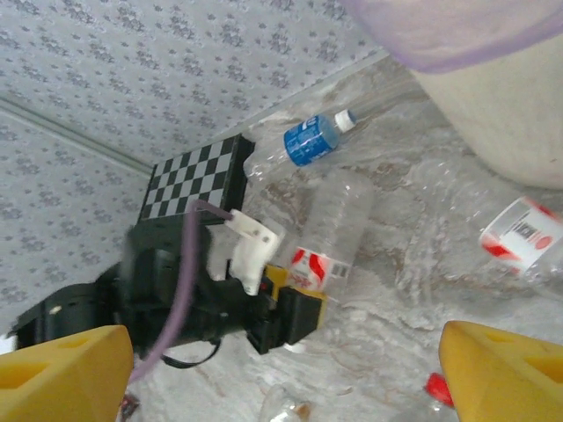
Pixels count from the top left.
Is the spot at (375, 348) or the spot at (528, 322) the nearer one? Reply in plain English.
The spot at (528, 322) is nearer.
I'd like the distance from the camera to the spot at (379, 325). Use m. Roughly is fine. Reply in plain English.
Roughly 0.42 m.
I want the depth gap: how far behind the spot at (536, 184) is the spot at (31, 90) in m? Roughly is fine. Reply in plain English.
0.42 m, approximately.
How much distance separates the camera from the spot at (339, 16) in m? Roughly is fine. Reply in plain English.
About 0.55 m.
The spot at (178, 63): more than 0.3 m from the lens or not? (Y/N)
Y.
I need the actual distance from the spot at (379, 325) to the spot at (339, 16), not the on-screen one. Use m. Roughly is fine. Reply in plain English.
It's about 0.48 m.
